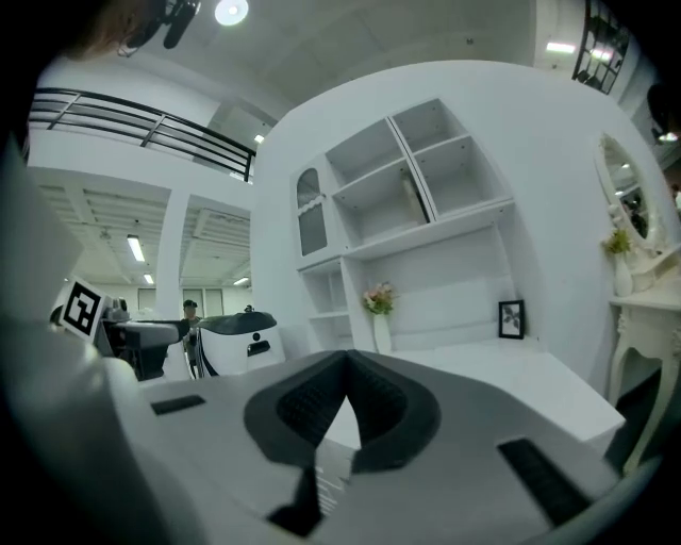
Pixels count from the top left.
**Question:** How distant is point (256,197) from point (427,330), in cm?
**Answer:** ~220.1 cm.

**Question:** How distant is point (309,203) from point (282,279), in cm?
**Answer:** ~73.1 cm.

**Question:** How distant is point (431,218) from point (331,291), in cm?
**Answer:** ~70.4 cm.

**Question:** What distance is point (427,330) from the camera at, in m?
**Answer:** ~0.696 m.

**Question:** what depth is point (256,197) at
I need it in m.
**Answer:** ~1.760 m.

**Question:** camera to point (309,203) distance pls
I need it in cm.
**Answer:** ~82.5 cm.

